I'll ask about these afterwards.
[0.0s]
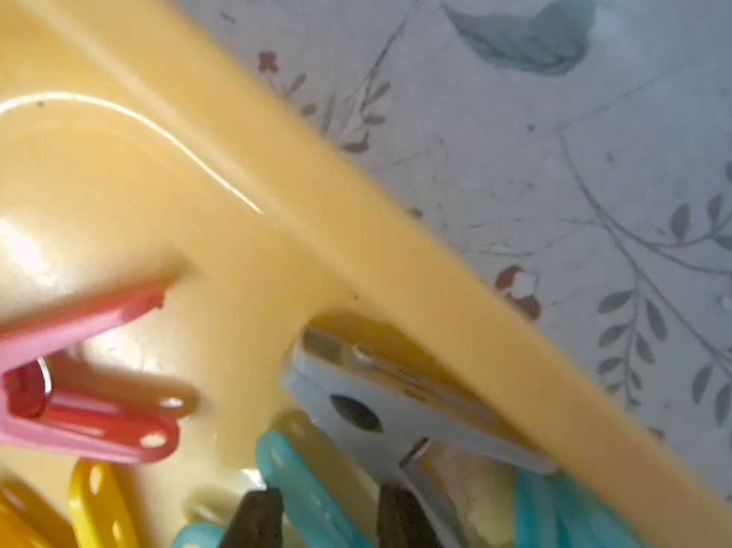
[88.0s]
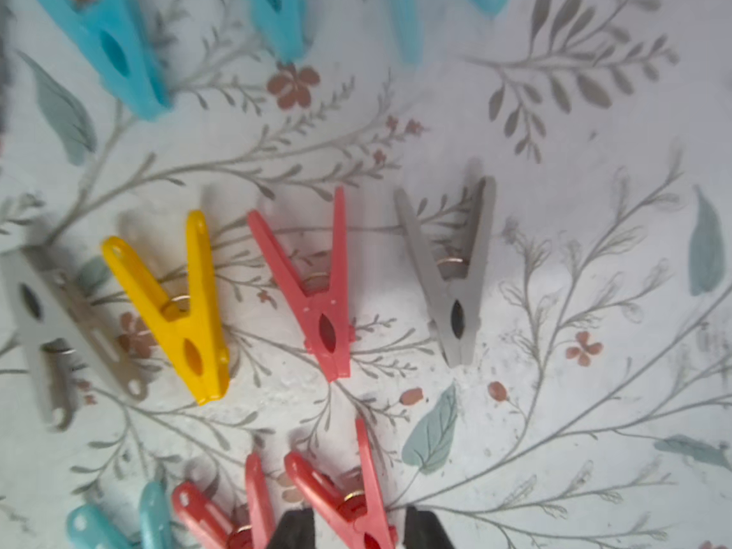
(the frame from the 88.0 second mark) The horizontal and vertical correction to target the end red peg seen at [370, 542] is 0 cm right and 5 cm down.
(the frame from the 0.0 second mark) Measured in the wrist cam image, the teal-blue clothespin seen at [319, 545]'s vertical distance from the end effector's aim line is 1 cm down.
